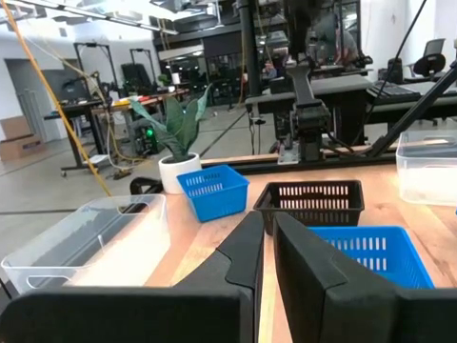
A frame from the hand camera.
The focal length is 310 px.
How far apart are the jaw tips and the blue basket located at (210, 195)?
0.428 m
Q: lateral offset of the black basket located at (335, 200) from the end effector's fingertips.
0.151 m to the right
Advance the TCP 0.8 m along its approach direction: would it remain short of the black basket located at (335, 200)? (Y/N)
N
